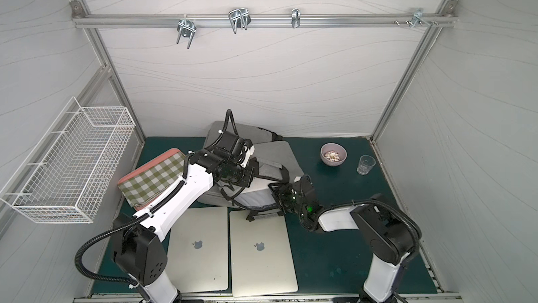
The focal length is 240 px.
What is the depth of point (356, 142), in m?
1.257
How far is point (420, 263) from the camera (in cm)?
86.7
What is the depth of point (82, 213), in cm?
56.7
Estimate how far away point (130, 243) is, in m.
0.484
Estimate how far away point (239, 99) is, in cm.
109.6
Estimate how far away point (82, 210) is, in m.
0.568
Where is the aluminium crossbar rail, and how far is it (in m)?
(77, 21), 0.783 m
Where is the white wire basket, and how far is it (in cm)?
(66, 177), 69.7 cm
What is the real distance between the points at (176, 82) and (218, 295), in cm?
82.4
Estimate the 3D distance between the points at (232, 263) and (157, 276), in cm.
39.4
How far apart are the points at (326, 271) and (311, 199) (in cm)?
27.5
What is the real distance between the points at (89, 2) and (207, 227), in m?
0.861
